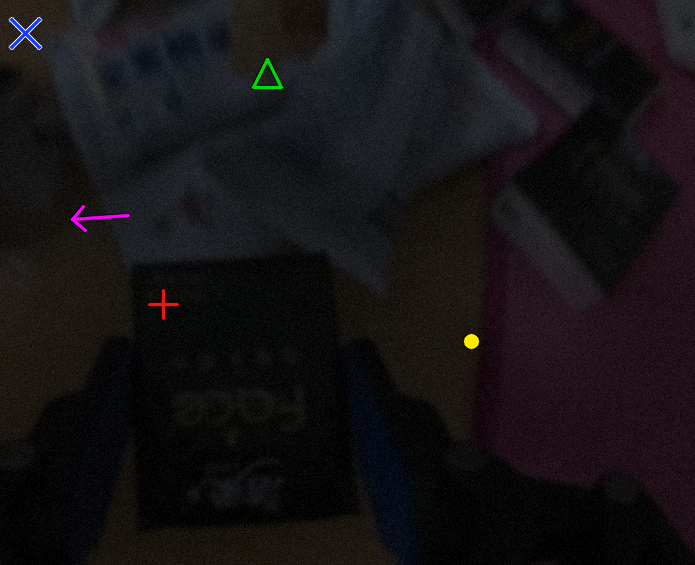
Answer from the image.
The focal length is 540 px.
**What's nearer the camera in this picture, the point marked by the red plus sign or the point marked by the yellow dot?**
The point marked by the red plus sign.

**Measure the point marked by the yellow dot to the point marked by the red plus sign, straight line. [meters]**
0.096m.

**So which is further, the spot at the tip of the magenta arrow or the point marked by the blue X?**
The point marked by the blue X.

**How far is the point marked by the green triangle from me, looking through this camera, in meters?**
0.167m.

